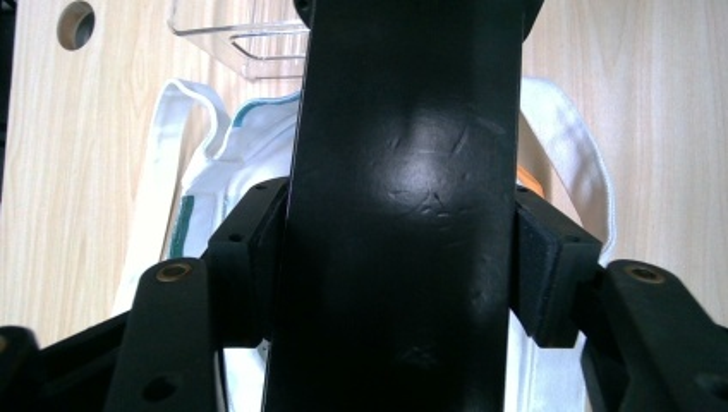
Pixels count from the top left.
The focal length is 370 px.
Q1. Need depth of the wide black bar at pixel <404, 172> from the camera.
A1. 84 millimeters.

Q2. Based on this photo, what's the distance between the spot at pixel <57, 165> and the spot at pixel <598, 306>?
A2. Looks like 444 millimeters.

Q3. What's the distance between the wide black bar at pixel <404, 172> and the spot at pixel <38, 296>?
A3. Just about 423 millimeters.

Q4. Judging by depth only, is the spot at pixel <598, 306> nearer to the viewer than the spot at pixel <546, 141>?
A4. Yep

Q5. Is the spot at pixel <539, 103> located more distant from the camera compared to the spot at pixel <93, 172>?
A5. Nope

Q6. Who's closer to the camera, the spot at pixel <57, 165> or the spot at pixel <390, 275>?
A6. The nearer one is the spot at pixel <390, 275>.

Q7. Need depth of the spot at pixel <38, 296> from the camera.
A7. Estimated at 350 millimeters.

